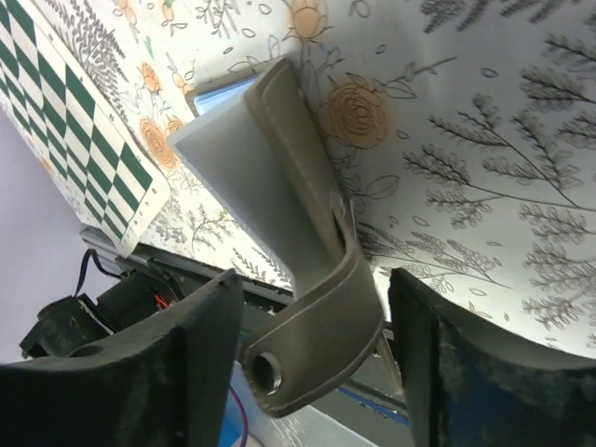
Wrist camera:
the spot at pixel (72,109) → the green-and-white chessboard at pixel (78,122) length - 1.3 centimetres.
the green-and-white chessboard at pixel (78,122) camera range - 38.6 centimetres.
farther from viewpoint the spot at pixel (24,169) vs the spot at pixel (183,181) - The spot at pixel (24,169).
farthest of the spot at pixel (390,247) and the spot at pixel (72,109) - The spot at pixel (72,109).
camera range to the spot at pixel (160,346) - 8.2 centimetres.
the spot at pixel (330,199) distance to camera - 15.3 centimetres.
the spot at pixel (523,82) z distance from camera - 10.6 centimetres.
